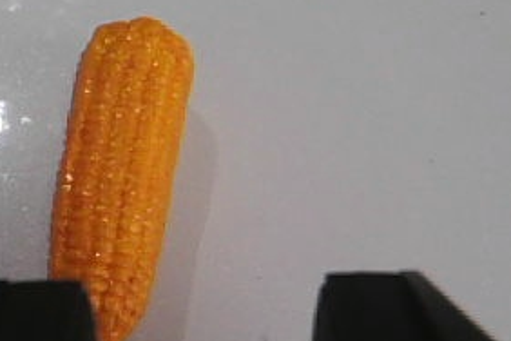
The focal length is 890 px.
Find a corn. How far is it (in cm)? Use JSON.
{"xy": [136, 71], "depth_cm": 34.3}
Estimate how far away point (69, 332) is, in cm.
9.9
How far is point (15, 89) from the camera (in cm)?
38.9
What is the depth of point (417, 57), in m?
0.401
